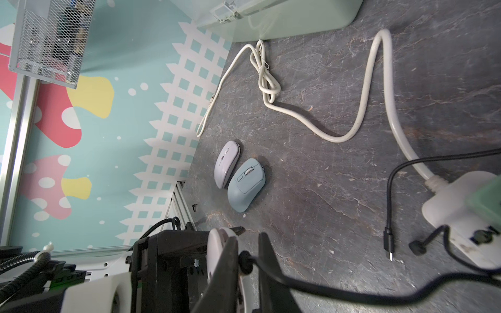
**Question:** Would the blue-grey mouse located at (248, 180) make it through a 14 cm-wide passage?
**Answer:** Yes

**Question:** How long is the blue-grey mouse located at (248, 180) at its longest point? Tell me briefly.
**Answer:** At full length, the blue-grey mouse located at (248, 180) measures close to 9.7 cm.

**Question:** Tell me the distance from the viewpoint to the white wireless mouse located at (230, 152). Tell me briefly.
**Answer:** Along the camera's viewing axis, the white wireless mouse located at (230, 152) is 40.0 cm out.

